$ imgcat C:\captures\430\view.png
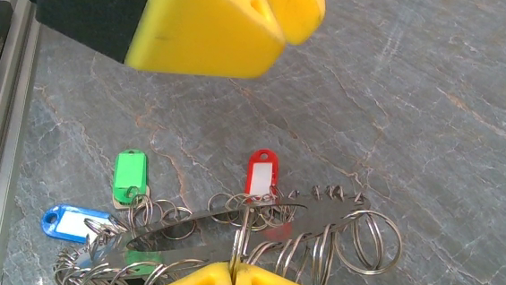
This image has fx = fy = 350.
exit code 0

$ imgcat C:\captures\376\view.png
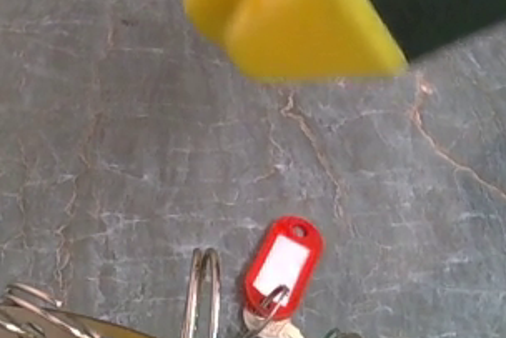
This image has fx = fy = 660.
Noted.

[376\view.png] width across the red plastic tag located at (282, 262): 23 millimetres
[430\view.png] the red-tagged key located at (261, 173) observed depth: 255 millimetres
